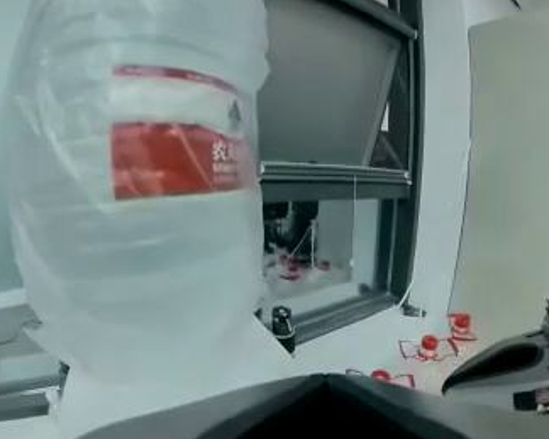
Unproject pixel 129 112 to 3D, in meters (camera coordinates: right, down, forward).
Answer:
(-0.109, -0.080, 0.181)

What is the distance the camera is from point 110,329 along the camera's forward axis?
224 millimetres

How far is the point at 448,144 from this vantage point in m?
1.056

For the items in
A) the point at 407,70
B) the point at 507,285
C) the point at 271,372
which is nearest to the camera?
the point at 271,372

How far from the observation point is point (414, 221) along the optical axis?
1.254 m

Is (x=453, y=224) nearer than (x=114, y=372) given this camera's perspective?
No

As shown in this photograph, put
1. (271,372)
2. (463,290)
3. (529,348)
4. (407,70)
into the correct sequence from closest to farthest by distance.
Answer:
(529,348), (271,372), (463,290), (407,70)

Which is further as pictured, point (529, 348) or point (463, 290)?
point (463, 290)

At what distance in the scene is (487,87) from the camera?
2.773 ft

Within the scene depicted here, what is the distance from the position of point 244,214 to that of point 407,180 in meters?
1.229

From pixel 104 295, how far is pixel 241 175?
0.175 meters

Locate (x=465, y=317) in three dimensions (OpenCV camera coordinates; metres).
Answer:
(0.837, 0.429, 0.875)

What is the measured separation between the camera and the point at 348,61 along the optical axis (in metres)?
1.062

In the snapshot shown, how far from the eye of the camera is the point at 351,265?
153.3cm

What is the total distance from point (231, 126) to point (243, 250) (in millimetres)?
138

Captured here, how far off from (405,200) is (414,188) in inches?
3.39

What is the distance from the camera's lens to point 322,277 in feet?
4.723

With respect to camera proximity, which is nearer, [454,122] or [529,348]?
[529,348]

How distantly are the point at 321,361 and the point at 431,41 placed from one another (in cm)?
166.8

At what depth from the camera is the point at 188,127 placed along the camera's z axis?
0.208 meters

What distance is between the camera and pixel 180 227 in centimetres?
22.5

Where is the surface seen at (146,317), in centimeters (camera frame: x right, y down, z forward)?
(-12.8, 9.2, 23.4)

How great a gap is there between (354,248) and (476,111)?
104.5cm
